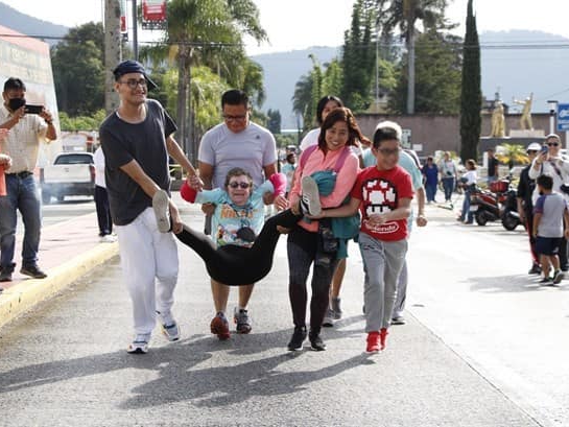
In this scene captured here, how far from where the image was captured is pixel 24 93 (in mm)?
8546

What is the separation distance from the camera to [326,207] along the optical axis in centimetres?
673

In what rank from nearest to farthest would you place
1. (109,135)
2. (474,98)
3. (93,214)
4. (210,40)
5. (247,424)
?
(247,424) < (109,135) < (93,214) < (210,40) < (474,98)

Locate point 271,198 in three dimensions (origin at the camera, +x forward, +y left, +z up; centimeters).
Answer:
(718, 9, 11)

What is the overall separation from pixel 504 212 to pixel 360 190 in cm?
1551

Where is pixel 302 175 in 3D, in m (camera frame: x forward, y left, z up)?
(6.96, -0.13, 0.27)

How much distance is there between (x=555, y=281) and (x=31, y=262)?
5.89 m

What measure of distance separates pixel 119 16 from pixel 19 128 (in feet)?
33.4

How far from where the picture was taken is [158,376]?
6009mm

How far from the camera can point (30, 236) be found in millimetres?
9163

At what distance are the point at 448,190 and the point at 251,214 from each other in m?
26.9

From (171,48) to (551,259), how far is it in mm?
34273

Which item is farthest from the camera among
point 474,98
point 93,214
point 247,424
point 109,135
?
point 474,98

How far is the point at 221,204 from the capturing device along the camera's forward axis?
7100 millimetres

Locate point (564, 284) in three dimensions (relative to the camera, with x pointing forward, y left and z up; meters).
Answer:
(11.30, -3.28, -0.83)

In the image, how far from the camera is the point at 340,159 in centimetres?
681

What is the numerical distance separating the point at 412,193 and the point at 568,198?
7.51 m

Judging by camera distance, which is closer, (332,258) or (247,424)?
(247,424)

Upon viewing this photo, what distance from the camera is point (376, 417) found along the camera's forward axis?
5049 mm

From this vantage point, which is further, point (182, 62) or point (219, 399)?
point (182, 62)

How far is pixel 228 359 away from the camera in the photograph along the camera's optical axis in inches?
258

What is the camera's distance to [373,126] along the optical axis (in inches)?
2535

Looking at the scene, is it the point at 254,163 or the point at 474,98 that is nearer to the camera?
the point at 254,163
